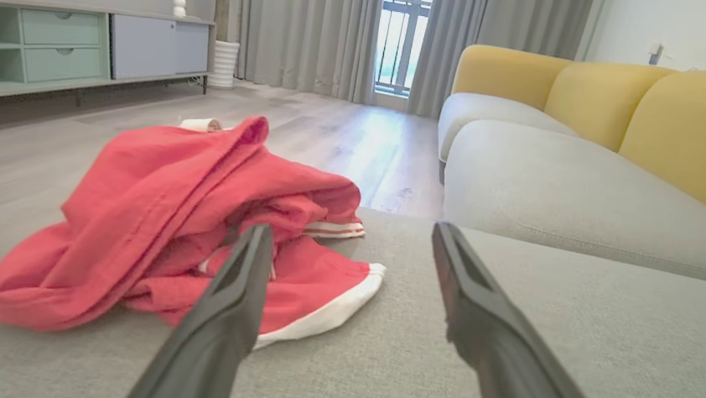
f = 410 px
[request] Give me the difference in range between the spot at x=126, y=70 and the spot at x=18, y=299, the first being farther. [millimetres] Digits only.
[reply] 1881
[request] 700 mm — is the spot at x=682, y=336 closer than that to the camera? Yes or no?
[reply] Yes.
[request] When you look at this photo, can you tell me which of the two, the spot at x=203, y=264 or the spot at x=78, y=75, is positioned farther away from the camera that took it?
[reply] spot at x=78, y=75
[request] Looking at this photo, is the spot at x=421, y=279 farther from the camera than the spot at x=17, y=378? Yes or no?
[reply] Yes.
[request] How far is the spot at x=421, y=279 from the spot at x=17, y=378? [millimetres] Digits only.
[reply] 281
